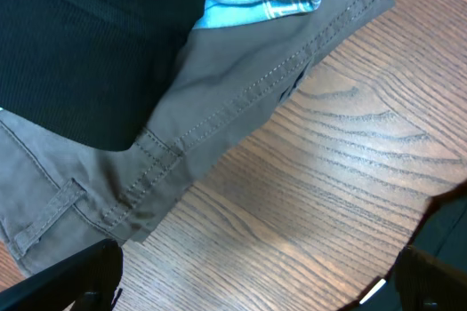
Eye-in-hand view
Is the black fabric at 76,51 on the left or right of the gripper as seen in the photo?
Left

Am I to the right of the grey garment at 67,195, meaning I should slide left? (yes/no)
Yes

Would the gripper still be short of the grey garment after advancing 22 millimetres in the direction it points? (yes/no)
Yes

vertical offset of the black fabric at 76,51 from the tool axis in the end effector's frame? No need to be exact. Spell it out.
Up: fifty-nine millimetres

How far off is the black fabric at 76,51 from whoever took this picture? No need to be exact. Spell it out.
One hundred twelve millimetres

